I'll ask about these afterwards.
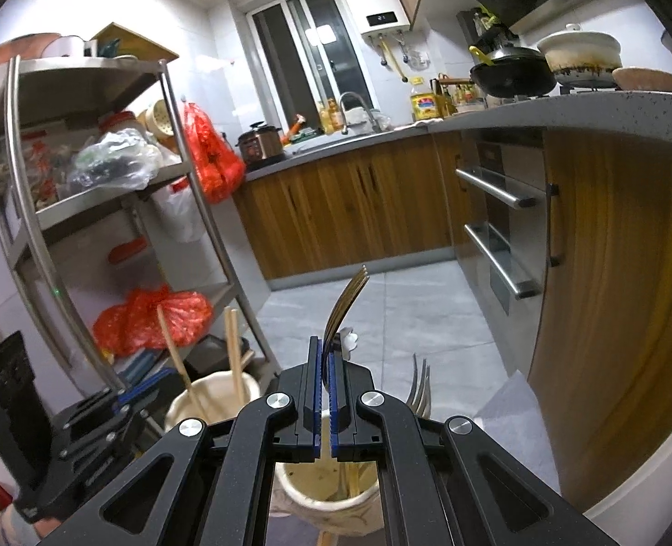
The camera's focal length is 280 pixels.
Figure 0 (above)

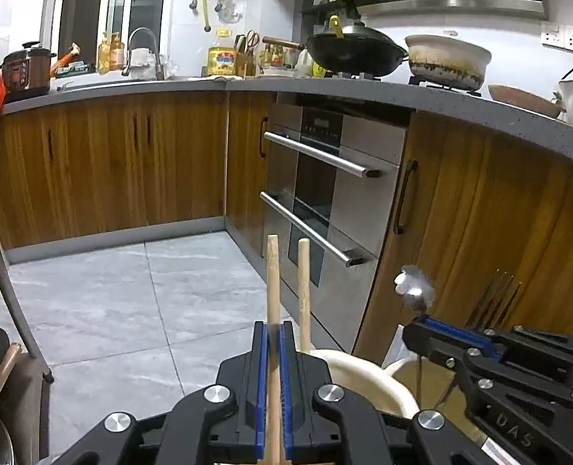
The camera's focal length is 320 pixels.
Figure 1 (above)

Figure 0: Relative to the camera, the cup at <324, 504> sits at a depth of 12.3 cm.
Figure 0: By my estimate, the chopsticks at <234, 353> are 18.6 cm from the camera.
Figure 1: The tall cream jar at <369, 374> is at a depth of 13.1 cm.
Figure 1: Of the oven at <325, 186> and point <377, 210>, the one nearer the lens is point <377, 210>.
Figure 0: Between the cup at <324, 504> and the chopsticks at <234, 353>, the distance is 12.0 cm.
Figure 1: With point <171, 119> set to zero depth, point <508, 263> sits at -91.3 cm.
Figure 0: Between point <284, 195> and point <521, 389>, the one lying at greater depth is point <284, 195>.
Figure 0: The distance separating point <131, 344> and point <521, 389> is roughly 76.5 cm.
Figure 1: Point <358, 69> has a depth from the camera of 98.2 cm.
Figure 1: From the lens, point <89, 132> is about 114.9 cm away.
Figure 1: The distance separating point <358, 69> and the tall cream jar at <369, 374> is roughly 108.1 cm.
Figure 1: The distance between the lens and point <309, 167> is 89.1 cm.
